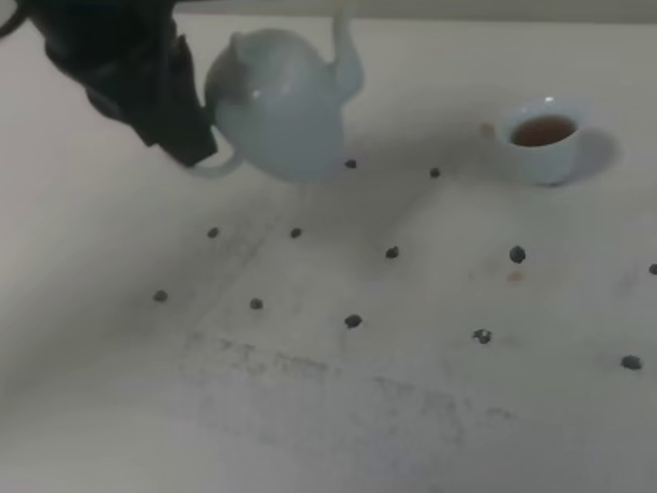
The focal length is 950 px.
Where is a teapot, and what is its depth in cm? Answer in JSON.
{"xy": [275, 98], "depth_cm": 51.4}
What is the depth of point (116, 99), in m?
0.474
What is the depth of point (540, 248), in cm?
59.8
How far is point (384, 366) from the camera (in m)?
0.550
